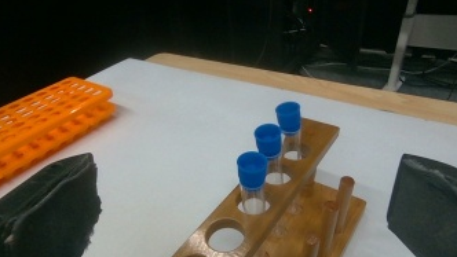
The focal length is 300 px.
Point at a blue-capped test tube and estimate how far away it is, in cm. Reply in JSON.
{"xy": [251, 161], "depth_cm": 16.6}
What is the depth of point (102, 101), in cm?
44.4
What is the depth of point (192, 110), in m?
0.468
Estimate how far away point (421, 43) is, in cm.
145.4
